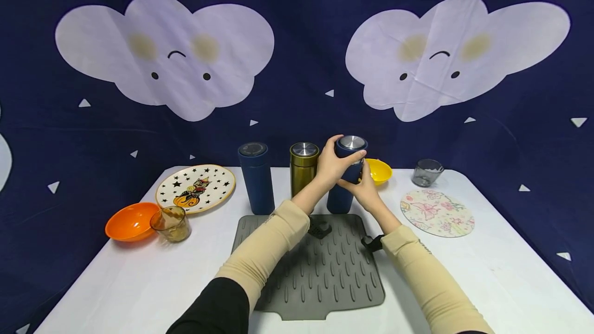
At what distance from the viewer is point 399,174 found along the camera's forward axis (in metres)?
0.719

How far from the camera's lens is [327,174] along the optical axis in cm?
40.0

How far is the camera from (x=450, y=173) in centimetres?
72.8

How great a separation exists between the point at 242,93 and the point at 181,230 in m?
0.398

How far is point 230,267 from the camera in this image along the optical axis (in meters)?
0.309

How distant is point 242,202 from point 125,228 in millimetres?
260

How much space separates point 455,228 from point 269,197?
47.7 cm

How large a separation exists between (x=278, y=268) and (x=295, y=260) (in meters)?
0.041

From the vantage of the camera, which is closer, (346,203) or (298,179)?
(298,179)

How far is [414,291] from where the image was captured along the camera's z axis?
1.171 ft

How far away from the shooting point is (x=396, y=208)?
0.602m

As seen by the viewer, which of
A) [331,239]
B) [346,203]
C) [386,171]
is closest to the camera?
[331,239]

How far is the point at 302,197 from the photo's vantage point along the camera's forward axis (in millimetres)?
380

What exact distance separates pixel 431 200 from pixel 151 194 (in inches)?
31.49

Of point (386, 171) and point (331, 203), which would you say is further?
point (386, 171)

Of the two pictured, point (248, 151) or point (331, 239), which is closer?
point (248, 151)

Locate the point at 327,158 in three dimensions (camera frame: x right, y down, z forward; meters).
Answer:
(0.062, -0.019, 0.429)

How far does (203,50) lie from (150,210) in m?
0.444

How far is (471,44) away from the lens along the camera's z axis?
19.74 inches

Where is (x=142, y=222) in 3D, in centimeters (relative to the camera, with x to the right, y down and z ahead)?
(-37.3, 14.8, 53.1)

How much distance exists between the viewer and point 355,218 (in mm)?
567

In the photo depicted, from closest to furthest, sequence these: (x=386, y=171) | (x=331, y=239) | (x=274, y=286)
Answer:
(x=274, y=286) < (x=331, y=239) < (x=386, y=171)

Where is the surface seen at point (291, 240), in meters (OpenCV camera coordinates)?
(-0.006, 0.134, 0.361)
